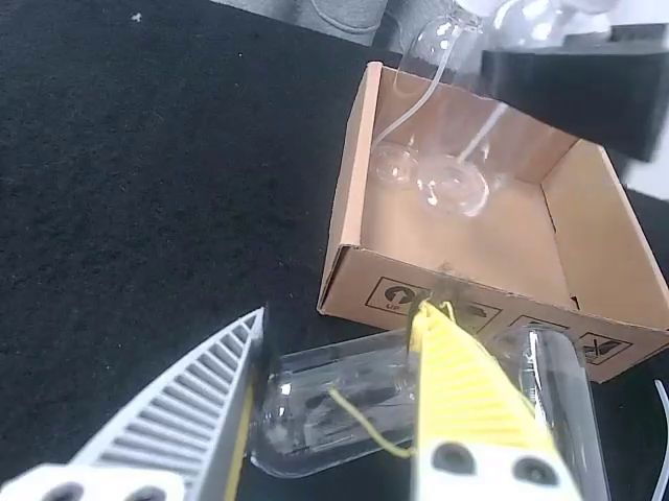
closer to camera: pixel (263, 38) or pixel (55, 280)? pixel (55, 280)
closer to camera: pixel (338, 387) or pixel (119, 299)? pixel (338, 387)
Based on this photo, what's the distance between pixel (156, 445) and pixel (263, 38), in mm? 360
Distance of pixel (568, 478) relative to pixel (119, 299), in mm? 188
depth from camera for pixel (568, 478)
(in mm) 73
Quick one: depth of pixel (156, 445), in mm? 85
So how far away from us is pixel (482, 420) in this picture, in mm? 88
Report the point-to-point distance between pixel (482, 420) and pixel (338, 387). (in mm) 87
